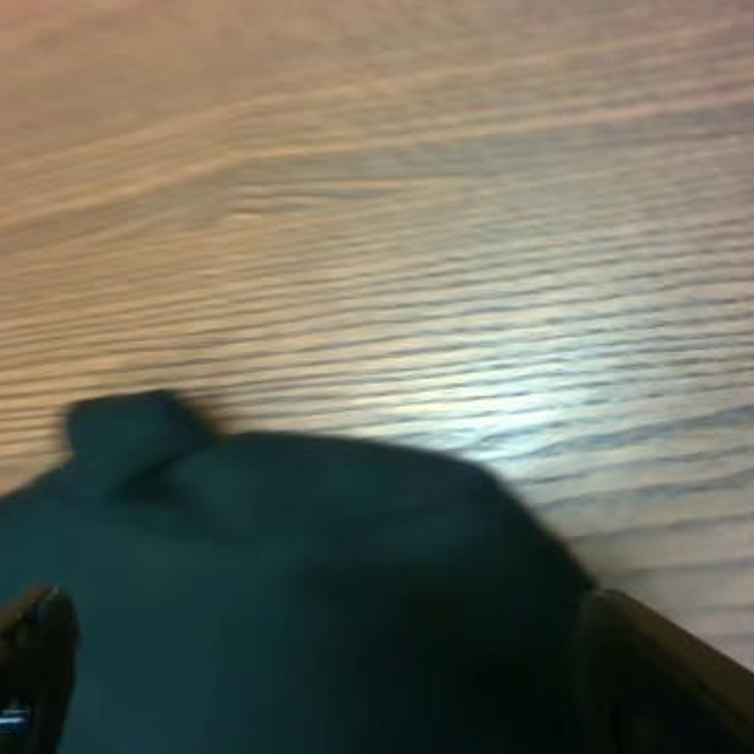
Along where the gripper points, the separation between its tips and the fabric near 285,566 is 91 millimeters.
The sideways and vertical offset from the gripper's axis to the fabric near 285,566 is 12 millimeters to the left and 67 millimeters down.
